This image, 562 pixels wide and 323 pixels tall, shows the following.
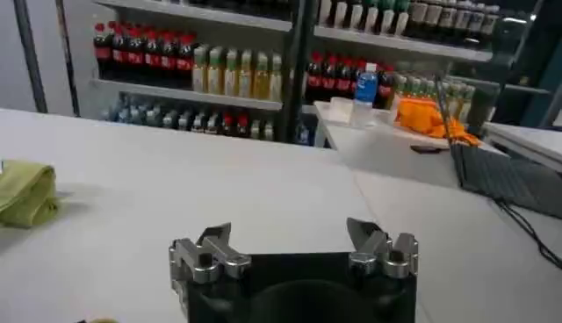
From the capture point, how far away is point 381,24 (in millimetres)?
1335

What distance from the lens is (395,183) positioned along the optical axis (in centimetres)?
60.7

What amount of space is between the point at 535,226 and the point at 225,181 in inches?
22.27

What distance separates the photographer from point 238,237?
1.266ft

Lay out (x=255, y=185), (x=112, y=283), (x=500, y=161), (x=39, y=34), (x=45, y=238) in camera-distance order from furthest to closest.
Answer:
(x=39, y=34), (x=500, y=161), (x=255, y=185), (x=45, y=238), (x=112, y=283)

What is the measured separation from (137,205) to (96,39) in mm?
1231

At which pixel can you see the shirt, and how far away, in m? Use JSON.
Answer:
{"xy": [26, 193], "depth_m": 0.343}

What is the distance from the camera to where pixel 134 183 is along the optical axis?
1.540 feet

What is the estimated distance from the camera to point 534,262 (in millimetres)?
422

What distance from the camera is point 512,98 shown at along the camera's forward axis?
97.00 inches

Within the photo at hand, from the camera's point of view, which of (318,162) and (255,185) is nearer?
(255,185)

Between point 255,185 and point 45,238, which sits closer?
point 45,238

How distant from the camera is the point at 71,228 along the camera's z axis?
1.170ft

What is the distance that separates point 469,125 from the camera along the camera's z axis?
1489 mm

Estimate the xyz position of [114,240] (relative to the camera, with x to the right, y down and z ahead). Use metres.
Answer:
(-0.205, 0.089, 0.348)

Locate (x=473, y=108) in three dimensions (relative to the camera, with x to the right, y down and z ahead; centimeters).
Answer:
(96.6, -29.9, 147.0)

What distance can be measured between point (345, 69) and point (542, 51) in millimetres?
2111

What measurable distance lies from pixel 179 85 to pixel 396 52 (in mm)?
1156
